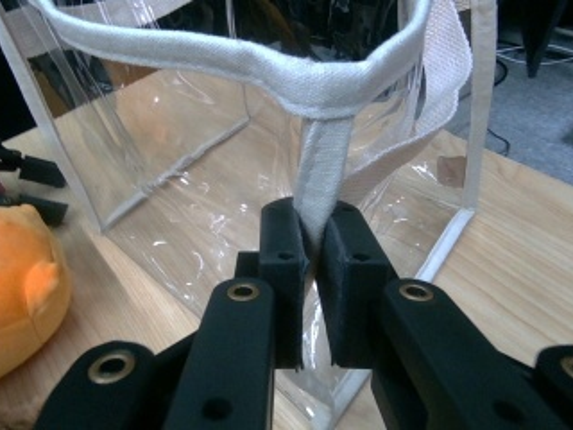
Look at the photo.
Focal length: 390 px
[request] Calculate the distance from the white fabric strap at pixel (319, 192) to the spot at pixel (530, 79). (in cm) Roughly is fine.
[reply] 178 centimeters
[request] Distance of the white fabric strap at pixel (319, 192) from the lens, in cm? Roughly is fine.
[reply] 9 centimeters
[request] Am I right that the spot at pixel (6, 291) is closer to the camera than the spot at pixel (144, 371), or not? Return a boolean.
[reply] false
